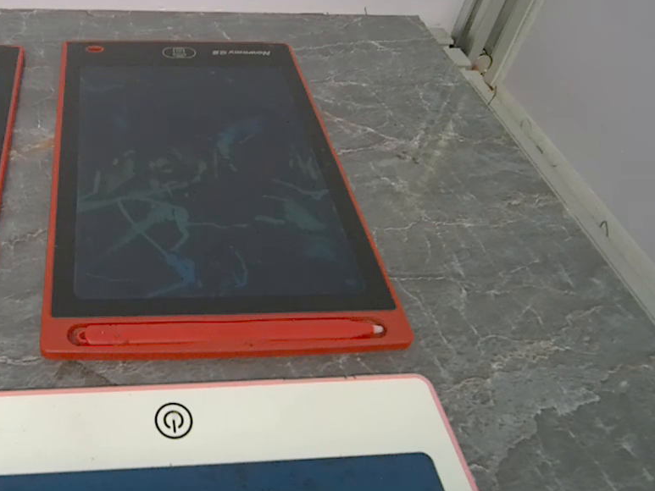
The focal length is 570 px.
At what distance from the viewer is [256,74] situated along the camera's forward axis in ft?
1.18

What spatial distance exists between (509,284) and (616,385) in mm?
52

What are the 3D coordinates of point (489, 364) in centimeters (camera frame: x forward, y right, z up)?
(24.7, 5.8, -4.4)

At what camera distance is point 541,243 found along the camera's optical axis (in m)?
0.31

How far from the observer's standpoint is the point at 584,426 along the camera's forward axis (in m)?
0.24

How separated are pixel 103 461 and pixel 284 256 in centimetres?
11.8

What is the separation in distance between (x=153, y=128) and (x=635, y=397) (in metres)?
0.23

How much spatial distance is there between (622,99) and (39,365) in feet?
1.14

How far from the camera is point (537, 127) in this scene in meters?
0.42

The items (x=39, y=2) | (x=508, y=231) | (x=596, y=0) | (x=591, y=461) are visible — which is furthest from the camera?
(x=596, y=0)

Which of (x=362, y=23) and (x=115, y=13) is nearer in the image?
(x=115, y=13)

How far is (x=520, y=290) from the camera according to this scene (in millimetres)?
283

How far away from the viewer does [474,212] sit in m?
0.32

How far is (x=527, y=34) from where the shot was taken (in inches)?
17.85

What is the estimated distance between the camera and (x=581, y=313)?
283 millimetres

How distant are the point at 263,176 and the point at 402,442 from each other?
0.14m

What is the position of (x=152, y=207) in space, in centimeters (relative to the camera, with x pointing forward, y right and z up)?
(25.5, -8.0, 1.7)

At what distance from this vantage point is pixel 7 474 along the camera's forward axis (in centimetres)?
15.4

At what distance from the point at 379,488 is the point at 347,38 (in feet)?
1.01

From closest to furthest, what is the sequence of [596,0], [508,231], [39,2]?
[508,231] < [39,2] < [596,0]

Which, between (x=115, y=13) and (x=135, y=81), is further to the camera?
(x=115, y=13)

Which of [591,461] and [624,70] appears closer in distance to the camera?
[591,461]

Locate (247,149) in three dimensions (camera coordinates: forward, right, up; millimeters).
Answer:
(302, -43, 46)
